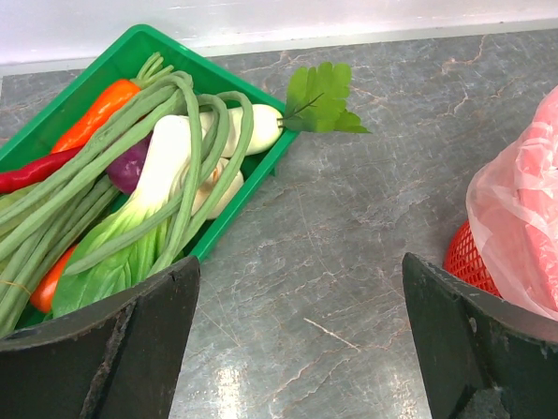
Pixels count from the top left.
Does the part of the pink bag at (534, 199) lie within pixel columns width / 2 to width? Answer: yes
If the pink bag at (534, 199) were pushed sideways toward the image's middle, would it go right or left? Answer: left
